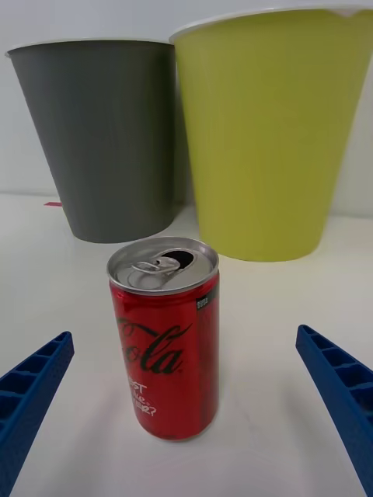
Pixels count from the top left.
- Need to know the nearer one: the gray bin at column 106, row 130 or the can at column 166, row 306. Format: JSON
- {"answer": "can"}
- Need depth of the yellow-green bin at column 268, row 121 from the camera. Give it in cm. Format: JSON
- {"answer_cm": 26.5}
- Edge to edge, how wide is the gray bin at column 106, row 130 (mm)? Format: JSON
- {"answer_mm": 163}
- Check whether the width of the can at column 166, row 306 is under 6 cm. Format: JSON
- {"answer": true}
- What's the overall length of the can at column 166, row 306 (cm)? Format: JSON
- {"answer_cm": 10.8}
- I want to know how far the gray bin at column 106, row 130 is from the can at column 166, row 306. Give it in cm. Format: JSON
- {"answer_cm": 27.3}
